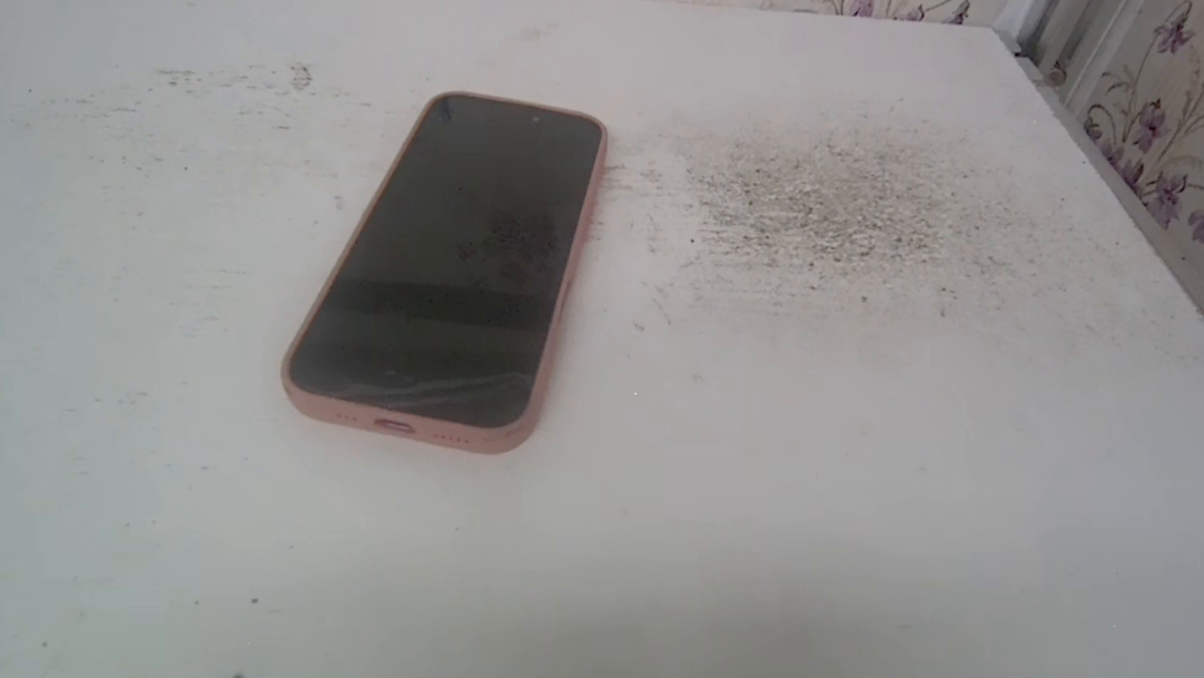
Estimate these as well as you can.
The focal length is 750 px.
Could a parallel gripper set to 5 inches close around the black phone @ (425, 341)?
Yes

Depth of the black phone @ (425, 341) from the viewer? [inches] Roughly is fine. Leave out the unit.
9

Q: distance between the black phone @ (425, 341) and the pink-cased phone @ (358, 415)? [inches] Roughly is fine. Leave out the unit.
1

